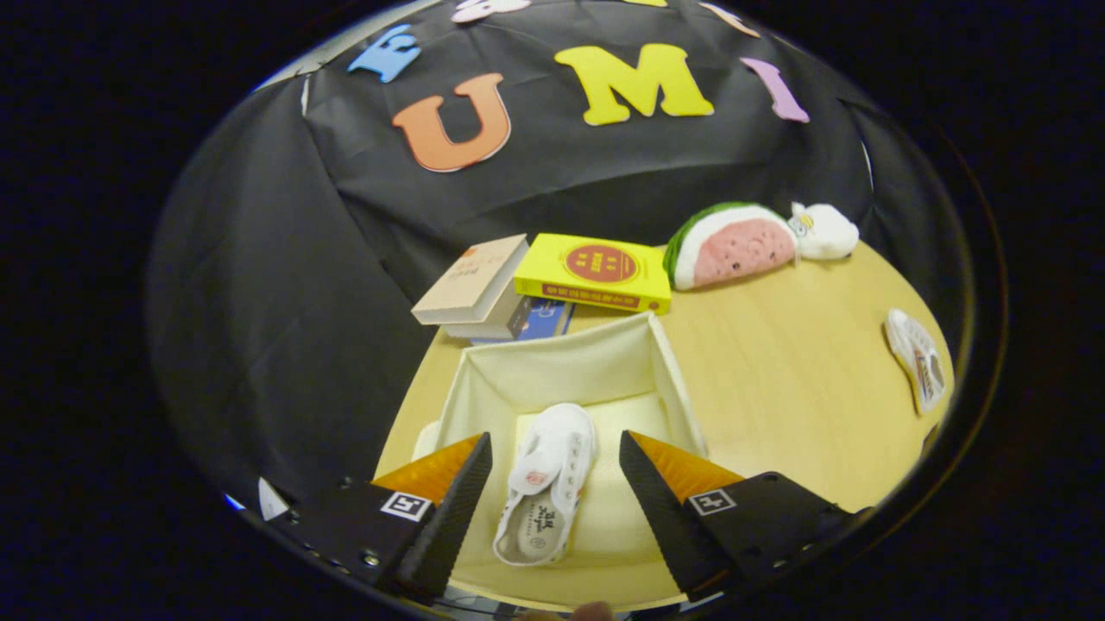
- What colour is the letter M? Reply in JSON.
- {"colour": "yellow"}
- How big is the yellow book located at (594, 271) along its longest side, in inches? A rough figure will do. Answer in JSON.
- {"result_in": 10}
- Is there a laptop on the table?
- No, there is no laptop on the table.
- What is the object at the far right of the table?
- It is a white shoe.
